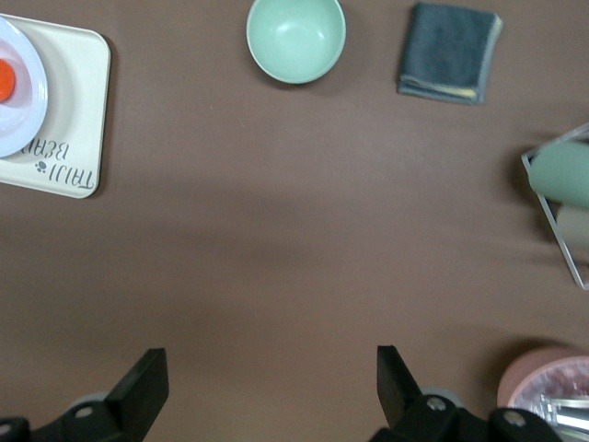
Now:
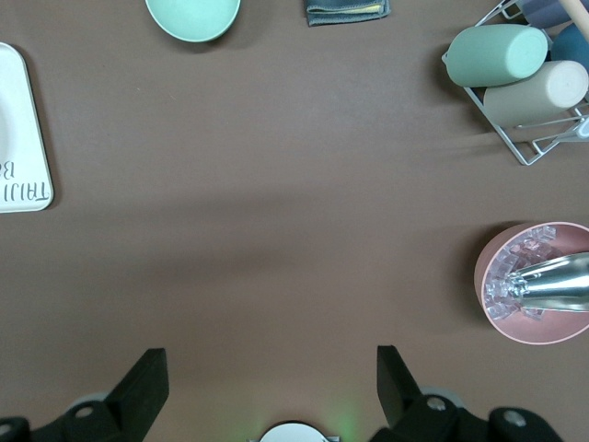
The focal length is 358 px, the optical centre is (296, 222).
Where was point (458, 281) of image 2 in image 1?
[479, 384]
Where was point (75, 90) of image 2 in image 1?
[150, 93]
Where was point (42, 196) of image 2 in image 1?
[86, 185]
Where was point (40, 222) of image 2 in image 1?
[77, 208]
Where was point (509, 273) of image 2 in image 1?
[539, 394]
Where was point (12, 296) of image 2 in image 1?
[26, 272]
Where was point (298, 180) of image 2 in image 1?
[344, 238]
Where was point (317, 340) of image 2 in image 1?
[317, 403]
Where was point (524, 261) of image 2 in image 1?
[556, 387]
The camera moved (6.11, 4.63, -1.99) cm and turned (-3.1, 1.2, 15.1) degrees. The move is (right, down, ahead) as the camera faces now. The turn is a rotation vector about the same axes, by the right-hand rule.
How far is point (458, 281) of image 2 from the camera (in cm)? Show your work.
Match in image 1: (479, 384)
Lens distortion: small
With the camera's turn undone = (479, 384) rotated by (3.1, -1.2, -15.1) degrees = (499, 310)
Disparity in x = 499 - 458 = 41 px
Pixels from centre = 499 - 296 = 203 px
Depth = (focal length * move right - pixels from centre * move ahead) / disparity = (358 * 6.11 - 203 * (-1.99)) / 41 = (2187.38 - (-403.97)) / 41 = 2591.35 / 41 = 63.2 cm
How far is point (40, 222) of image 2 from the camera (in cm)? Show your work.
Match in image 1: (77, 208)
Lens distortion: small
With the camera's turn undone = (77, 208) rotated by (3.1, -1.2, -15.1) degrees = (68, 248)
Disparity in x = 68 - 40 = 28 px
Pixels from centre = 68 - 296 = -228 px
Depth = (focal length * move right - pixels from centre * move ahead) / disparity = (358 * 6.11 - (-228) * (-1.99)) / 28 = (2187.38 - 453.72) / 28 = 1733.66 / 28 = 61.9 cm
